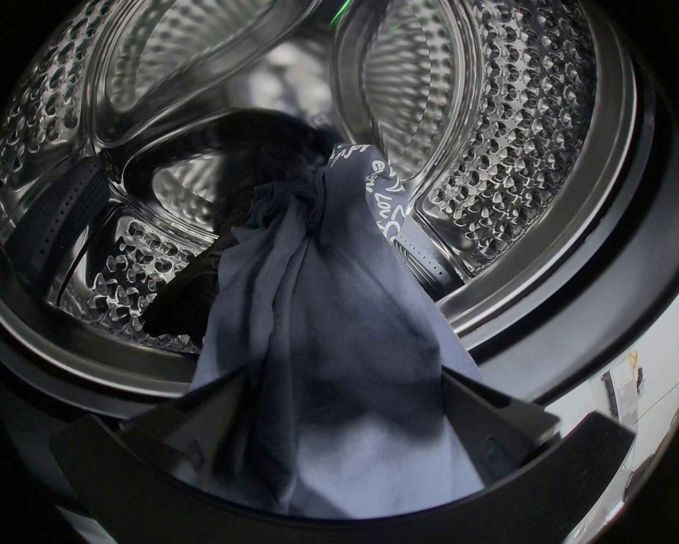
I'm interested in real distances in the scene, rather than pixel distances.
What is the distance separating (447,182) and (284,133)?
0.242 m

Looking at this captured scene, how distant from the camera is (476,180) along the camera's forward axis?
0.203 metres

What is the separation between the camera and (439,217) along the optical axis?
0.266 metres

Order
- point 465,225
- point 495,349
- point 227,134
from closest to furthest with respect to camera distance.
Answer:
point 495,349 → point 227,134 → point 465,225

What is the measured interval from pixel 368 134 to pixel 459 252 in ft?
0.659

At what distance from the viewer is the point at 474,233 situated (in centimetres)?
21.9

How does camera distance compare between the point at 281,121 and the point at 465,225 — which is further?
the point at 465,225

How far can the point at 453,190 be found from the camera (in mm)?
239

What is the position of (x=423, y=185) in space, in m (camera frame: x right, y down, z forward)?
(0.142, -0.144, 0.275)

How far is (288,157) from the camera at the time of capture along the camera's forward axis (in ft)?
0.607

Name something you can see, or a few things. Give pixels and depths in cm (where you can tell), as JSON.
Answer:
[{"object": "drum", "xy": [453, 141], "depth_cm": 21.4}, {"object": "garment", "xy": [334, 311]}]

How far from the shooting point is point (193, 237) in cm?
22.1

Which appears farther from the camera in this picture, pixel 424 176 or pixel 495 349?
pixel 424 176

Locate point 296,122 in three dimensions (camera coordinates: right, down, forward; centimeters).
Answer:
(-4.4, -15.3, 15.4)

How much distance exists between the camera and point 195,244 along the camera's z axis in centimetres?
22.1

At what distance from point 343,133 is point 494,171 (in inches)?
7.96

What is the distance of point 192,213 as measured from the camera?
0.208m

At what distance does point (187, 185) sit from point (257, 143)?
0.108m
